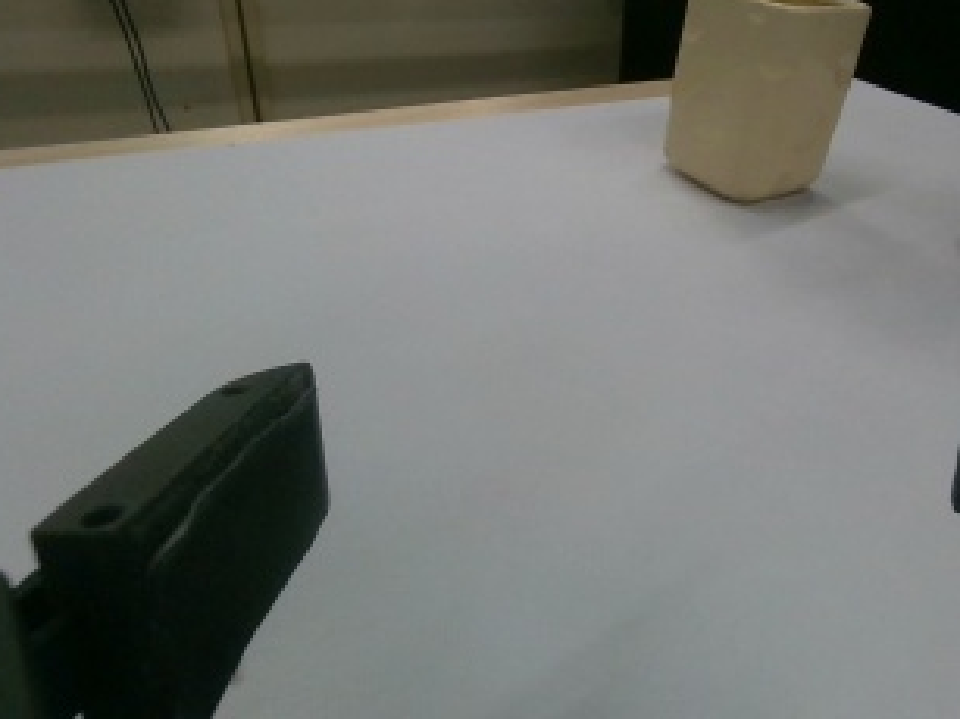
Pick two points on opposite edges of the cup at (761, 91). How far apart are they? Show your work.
True span ~ 9.7 cm
Opposite edges: (676, 70), (840, 111)
Span in the image = sqrt((840 - 676)**2 + (111 - 70)**2) = 169 px
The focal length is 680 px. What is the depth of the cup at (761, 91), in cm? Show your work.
Depth = focal length * true span / span in the image = 680 * 9.7 / 169 = 39.0 cm
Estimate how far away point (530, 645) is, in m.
0.168
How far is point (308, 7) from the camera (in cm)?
137.1
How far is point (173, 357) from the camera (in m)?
0.241
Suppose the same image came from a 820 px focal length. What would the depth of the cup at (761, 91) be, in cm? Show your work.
Depth = focal length * true span / span in the image = 820 * 9.7 / 169 = 47.1 cm
